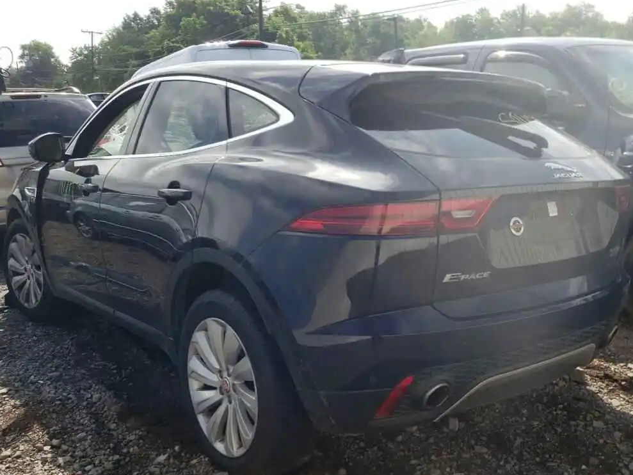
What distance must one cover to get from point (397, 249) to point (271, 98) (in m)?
1.02

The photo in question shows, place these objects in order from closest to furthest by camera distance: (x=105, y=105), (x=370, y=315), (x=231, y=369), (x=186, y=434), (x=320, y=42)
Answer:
(x=370, y=315) → (x=231, y=369) → (x=186, y=434) → (x=105, y=105) → (x=320, y=42)

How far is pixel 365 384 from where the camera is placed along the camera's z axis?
248 cm

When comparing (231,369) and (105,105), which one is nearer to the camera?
(231,369)

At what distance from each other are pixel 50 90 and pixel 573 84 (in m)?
5.71

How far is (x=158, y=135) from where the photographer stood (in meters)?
3.70

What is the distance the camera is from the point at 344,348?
8.09ft

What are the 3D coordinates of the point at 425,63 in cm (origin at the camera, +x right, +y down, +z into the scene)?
(93, -148, 620)

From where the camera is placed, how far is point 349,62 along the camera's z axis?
3310 mm

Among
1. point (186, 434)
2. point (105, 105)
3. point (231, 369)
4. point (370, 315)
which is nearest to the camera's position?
point (370, 315)

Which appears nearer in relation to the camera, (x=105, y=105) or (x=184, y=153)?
(x=184, y=153)

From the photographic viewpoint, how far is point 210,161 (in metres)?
3.13

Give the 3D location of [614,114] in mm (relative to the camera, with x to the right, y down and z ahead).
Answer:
(1958, -804, 4756)

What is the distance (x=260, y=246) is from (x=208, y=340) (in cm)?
61

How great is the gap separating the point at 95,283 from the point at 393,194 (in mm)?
2292

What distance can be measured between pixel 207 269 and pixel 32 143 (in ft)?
6.70

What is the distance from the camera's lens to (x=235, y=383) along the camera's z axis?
292 centimetres

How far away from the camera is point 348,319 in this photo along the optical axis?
2.46 metres

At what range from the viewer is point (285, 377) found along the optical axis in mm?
2713

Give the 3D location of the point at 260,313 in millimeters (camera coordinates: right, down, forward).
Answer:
(-214, 291, 2745)

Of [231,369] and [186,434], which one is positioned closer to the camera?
[231,369]

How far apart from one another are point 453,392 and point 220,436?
1.08 metres

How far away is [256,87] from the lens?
3196mm
